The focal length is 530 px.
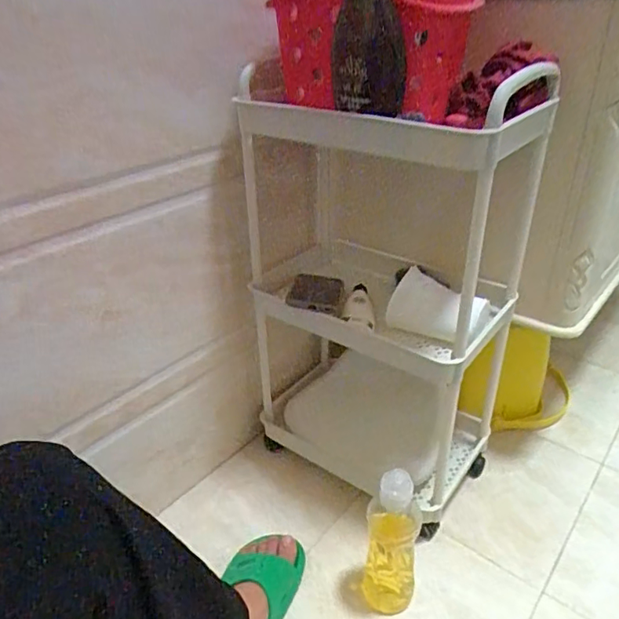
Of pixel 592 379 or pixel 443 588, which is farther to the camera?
pixel 592 379

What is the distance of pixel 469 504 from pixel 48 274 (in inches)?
28.59

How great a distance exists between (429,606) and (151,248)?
24.75 inches

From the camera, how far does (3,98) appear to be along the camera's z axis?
55.8 centimetres

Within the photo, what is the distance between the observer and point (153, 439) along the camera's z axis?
0.824 metres

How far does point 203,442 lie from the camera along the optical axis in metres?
0.910

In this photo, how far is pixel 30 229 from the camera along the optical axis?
23.06 inches

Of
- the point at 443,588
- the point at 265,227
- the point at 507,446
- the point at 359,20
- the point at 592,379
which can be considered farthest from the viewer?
the point at 592,379

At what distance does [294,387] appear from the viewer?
3.432 ft

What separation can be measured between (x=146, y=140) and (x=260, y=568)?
58.8cm

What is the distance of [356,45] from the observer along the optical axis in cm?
52.3

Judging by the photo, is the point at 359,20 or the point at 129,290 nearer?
the point at 359,20

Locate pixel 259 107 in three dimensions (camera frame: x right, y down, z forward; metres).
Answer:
(-0.060, -0.242, 0.635)

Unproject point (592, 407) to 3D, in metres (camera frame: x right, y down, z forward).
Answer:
(0.568, 0.197, 1.065)

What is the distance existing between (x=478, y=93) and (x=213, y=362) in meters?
0.558

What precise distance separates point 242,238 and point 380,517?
1.552ft

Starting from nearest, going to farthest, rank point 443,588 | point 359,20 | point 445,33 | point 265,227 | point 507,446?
point 359,20, point 445,33, point 443,588, point 265,227, point 507,446

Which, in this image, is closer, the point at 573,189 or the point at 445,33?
the point at 445,33

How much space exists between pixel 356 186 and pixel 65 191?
1.214 ft

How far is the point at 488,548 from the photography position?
2.668 feet

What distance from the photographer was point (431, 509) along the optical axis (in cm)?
78.9

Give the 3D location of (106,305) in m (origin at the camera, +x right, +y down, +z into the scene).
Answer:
(-0.266, -0.005, 0.695)

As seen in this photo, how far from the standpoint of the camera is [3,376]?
2.009 feet
